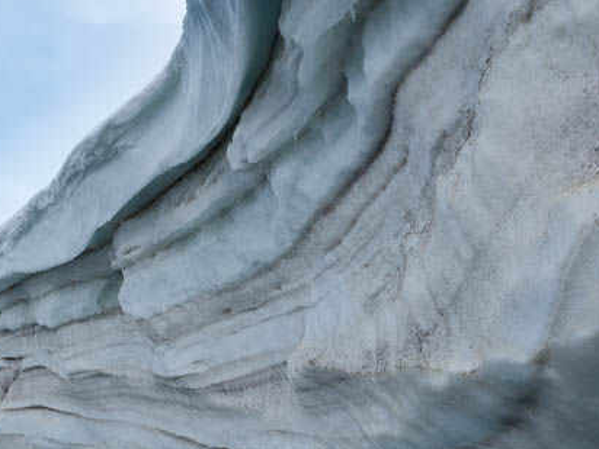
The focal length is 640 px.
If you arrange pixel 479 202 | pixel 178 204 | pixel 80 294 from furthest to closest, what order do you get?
pixel 80 294
pixel 178 204
pixel 479 202

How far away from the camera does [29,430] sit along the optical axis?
699 centimetres

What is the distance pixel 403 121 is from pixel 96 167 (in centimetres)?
334

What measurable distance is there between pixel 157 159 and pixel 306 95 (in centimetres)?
173

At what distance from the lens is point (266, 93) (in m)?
4.59

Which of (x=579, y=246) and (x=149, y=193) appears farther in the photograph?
(x=149, y=193)

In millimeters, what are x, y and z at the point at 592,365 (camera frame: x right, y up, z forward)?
(1101, -566, 2660)

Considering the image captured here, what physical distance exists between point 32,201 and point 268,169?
336 centimetres

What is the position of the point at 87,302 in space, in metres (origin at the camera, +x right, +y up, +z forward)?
(-2.30, -0.84, 6.60)

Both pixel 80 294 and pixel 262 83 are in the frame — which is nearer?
pixel 262 83

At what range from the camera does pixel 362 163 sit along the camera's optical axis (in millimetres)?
4159

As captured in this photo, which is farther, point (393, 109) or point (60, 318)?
point (60, 318)

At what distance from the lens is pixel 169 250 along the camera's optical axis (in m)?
5.69

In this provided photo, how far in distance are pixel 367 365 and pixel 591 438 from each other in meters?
1.16

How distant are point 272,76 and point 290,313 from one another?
1.65m

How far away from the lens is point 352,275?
418 centimetres

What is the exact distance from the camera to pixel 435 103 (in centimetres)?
360

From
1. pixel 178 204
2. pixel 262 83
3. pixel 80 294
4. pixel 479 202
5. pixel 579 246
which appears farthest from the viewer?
pixel 80 294

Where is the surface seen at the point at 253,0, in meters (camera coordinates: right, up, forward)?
(-0.32, 1.32, 4.13)

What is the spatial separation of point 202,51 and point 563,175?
9.69 feet

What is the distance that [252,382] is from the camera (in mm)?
4938

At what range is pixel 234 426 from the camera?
16.4 ft

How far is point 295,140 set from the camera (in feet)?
14.7
